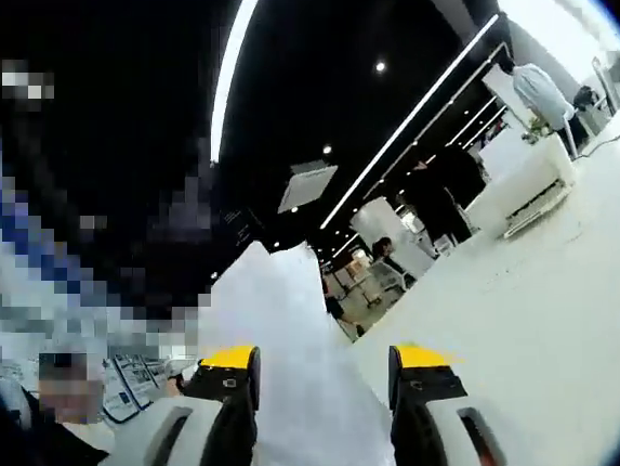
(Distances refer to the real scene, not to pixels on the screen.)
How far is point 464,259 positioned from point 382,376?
0.549 metres

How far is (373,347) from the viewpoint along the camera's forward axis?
0.535 meters

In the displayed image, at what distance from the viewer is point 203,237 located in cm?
84.5

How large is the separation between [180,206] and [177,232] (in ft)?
0.359

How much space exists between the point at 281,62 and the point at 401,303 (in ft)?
7.847

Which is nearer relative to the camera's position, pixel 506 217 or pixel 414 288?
pixel 506 217

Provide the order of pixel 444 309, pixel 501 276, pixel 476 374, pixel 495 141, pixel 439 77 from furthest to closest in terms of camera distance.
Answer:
pixel 439 77
pixel 495 141
pixel 444 309
pixel 501 276
pixel 476 374

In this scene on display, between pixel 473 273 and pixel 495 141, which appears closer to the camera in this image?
pixel 473 273

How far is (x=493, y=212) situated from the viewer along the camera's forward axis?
53.6 centimetres

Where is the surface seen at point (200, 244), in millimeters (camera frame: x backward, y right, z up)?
(-849, -442, -41)

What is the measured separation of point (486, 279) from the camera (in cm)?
40.0

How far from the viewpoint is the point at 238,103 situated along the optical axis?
205.2 centimetres

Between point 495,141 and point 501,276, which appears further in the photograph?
point 495,141

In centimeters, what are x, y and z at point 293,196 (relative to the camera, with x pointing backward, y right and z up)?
(-358.7, -25.9, 57.5)

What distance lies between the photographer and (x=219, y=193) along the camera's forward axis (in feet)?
2.755

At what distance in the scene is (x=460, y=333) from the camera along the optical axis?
301mm

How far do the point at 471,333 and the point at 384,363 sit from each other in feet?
0.656

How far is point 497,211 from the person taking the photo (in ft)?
1.731

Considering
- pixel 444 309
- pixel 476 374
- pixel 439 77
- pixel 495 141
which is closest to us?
pixel 476 374

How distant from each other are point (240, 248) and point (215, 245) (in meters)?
0.105

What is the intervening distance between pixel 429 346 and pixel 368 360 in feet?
0.603

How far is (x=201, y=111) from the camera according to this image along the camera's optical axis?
1842mm

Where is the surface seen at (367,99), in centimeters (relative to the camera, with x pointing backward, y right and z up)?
(-295.0, 83.0, 203.6)
